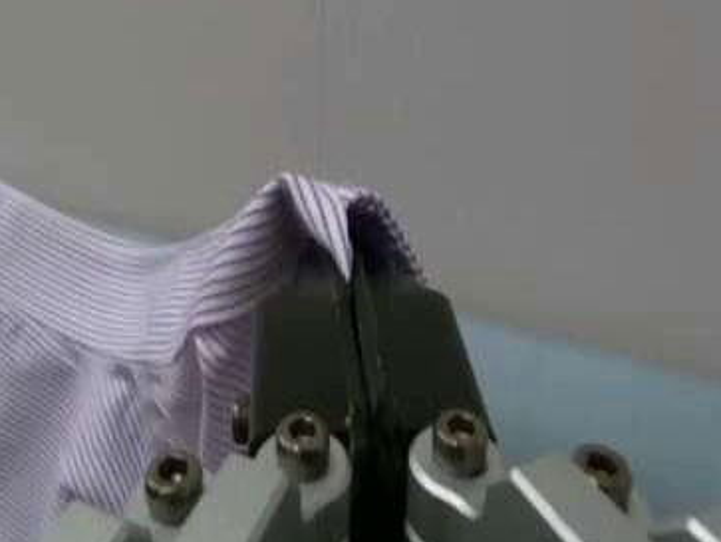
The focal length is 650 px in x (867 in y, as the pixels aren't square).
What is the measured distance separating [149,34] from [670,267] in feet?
1.88

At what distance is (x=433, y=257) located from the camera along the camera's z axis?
672 millimetres

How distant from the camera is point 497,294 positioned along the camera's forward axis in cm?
66.1

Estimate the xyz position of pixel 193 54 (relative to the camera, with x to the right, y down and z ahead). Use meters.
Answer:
(-0.193, -0.187, 0.722)

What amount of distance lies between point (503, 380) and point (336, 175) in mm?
235

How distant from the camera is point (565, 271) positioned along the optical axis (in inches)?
24.54

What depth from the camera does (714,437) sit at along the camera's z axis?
0.53 meters

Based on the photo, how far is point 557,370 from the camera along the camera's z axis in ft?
1.90

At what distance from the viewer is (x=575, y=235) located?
0.61m

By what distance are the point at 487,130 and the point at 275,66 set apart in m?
0.23

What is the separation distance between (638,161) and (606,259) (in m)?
0.07

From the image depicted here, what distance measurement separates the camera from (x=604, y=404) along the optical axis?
0.56 metres

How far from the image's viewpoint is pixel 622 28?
561mm

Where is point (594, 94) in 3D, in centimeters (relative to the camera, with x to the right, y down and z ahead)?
(19.7, -11.3, 58.0)

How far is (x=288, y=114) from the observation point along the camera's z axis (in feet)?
2.28

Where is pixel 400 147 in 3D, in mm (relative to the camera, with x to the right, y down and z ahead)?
(37, -93, 662)

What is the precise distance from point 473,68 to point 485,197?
93 mm

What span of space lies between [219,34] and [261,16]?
56 mm
